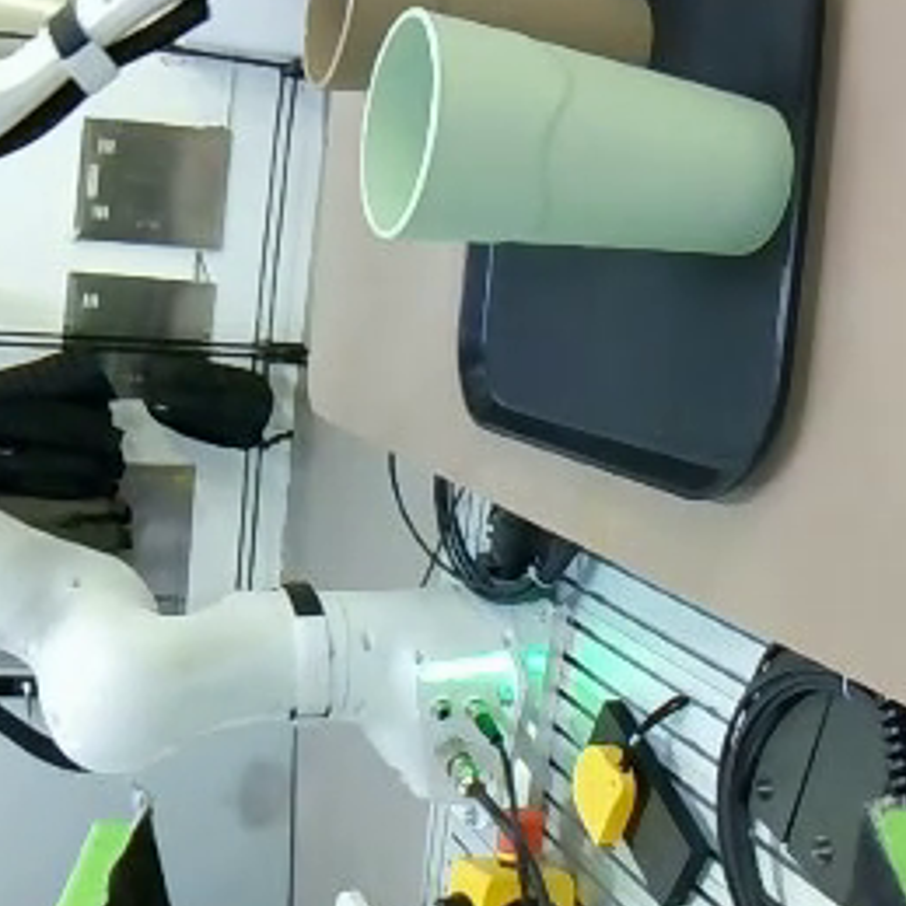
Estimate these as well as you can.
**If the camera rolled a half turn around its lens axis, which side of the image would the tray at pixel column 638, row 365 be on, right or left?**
left

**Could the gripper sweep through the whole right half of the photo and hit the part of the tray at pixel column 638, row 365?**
yes

